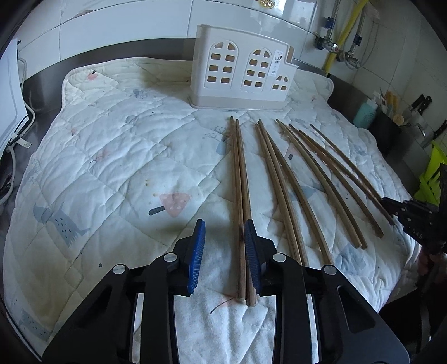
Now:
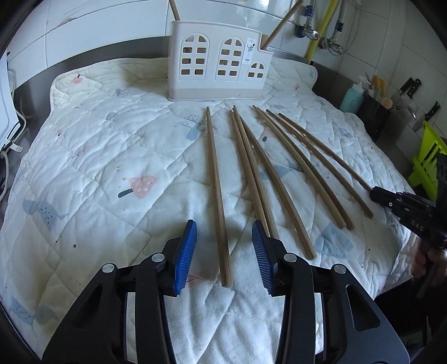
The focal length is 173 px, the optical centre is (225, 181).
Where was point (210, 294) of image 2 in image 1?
[247, 312]
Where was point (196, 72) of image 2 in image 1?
[222, 80]
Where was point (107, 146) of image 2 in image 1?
[130, 154]
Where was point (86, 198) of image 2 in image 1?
[110, 212]
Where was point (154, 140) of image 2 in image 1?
[182, 152]
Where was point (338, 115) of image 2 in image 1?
[352, 131]
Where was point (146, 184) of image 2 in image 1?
[179, 202]
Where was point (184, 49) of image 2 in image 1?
[213, 55]
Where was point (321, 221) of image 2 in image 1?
[340, 241]
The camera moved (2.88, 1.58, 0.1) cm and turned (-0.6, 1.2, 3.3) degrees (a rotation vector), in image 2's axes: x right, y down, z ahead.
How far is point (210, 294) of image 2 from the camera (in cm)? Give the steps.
In image 1: (247, 312)
Lens distortion: too large to triangulate
Estimated depth ~ 9.6 cm
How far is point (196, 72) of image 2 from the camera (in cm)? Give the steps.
In image 1: (222, 80)
Lens distortion: too large to triangulate
Estimated depth ~ 24.0 cm
